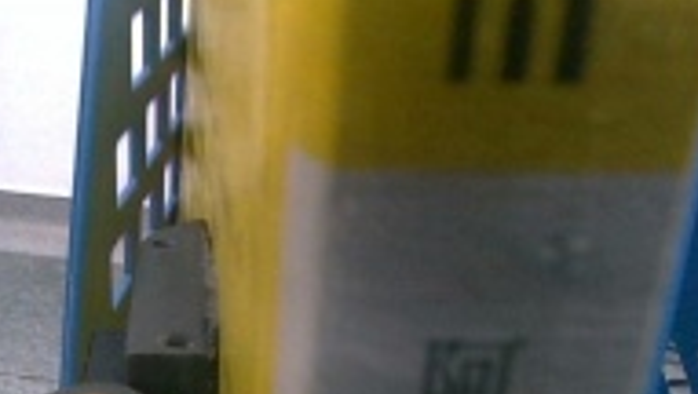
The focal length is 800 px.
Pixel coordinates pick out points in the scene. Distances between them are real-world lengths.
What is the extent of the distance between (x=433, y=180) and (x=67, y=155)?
175.9 centimetres

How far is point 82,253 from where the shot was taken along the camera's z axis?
0.388ft

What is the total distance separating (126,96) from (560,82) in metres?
0.10

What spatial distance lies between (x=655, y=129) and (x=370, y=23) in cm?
1.4

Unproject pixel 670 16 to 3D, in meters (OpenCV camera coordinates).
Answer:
(0.013, -0.008, 0.037)

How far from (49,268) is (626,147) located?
170.5 centimetres

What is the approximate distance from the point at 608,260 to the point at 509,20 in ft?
0.04

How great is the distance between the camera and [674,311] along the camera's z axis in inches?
9.28

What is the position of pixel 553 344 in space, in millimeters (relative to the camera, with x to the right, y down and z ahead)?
(10, 7, 41)

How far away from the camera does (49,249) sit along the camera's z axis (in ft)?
5.50

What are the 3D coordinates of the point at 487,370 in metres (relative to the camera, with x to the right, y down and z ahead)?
(0.007, 0.009, 0.041)

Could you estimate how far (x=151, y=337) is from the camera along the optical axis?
0.08 m

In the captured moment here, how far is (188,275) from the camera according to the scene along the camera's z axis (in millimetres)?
92

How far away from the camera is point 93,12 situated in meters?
0.12

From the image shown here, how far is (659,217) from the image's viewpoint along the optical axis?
0.131 ft

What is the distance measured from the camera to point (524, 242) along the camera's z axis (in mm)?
39

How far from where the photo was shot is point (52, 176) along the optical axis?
5.580 ft
